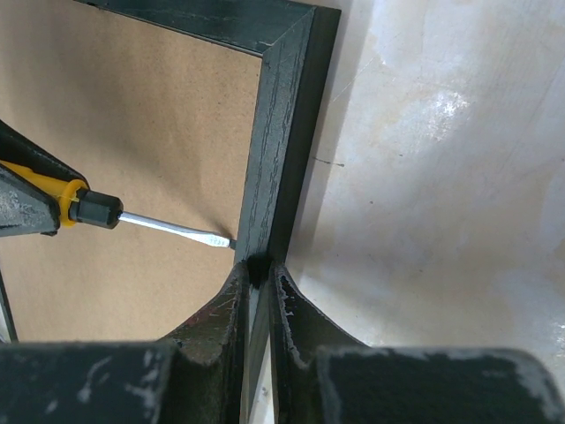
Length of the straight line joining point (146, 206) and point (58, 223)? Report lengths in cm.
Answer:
approximately 4.9 centimeters
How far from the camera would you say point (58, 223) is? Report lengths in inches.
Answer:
approximately 5.5 inches
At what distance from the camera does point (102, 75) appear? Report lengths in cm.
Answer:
approximately 17.5 centimeters
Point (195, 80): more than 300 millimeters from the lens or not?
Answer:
no
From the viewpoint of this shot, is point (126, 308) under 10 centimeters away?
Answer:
no
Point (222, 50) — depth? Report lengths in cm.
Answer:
approximately 13.0 centimeters
